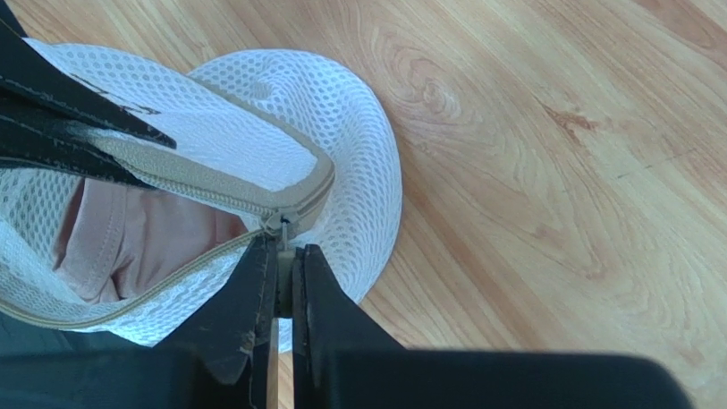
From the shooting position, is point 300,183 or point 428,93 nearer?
point 300,183

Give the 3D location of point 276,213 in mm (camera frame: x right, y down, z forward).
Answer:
(-22, 2, 141)

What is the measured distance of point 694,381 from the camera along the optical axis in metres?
0.260

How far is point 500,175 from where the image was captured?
0.926 ft

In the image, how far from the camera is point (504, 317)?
0.915 ft

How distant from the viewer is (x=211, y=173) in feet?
0.464

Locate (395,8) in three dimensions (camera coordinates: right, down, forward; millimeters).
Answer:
(16, -101, 299)

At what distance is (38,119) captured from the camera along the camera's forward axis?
4.29 inches

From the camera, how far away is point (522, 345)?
27.6 cm

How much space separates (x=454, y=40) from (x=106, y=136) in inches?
8.15

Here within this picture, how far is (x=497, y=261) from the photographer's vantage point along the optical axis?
11.05 inches

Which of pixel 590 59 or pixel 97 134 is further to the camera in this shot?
pixel 590 59

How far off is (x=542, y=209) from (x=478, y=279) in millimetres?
43

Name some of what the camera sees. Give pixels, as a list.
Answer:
- pale pink bra (130,234)
- laundry bag (318,121)

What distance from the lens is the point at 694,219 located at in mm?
263

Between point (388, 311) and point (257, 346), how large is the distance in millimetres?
217

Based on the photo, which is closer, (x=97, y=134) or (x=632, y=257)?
(x=97, y=134)

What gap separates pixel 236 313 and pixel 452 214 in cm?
20.5
